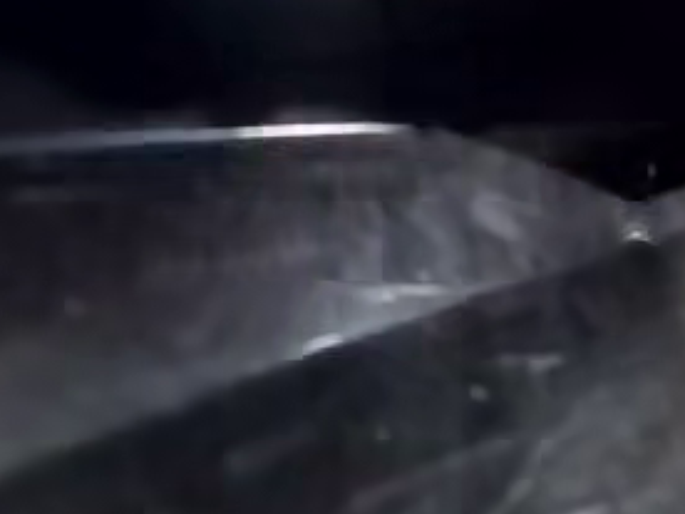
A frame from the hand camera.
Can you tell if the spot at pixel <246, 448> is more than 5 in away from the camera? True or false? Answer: false
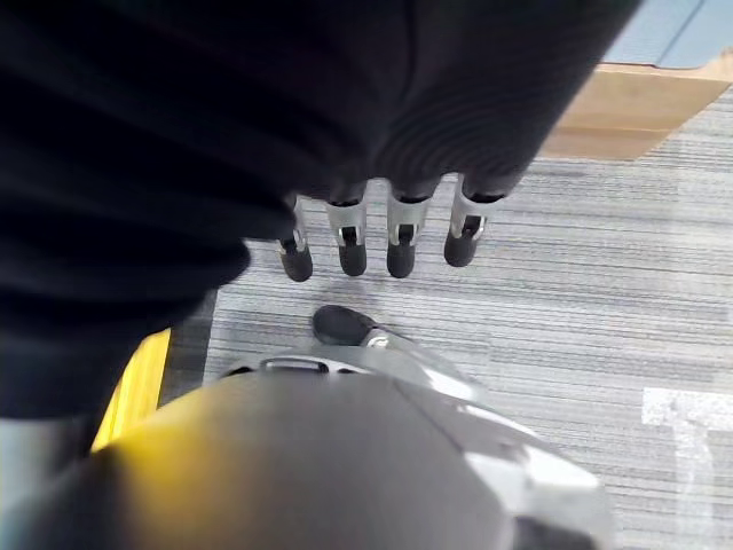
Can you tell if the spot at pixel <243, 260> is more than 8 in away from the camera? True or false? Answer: false
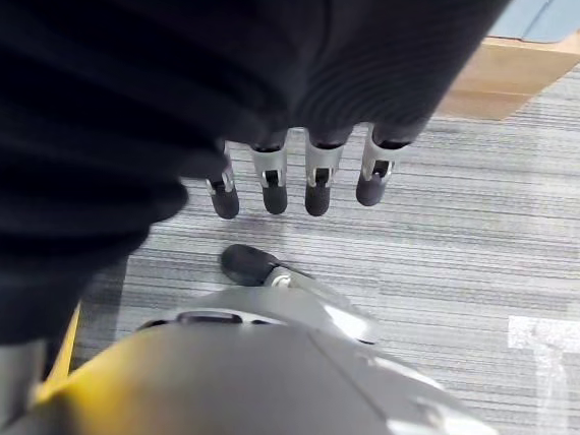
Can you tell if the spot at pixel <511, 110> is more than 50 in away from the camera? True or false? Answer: false
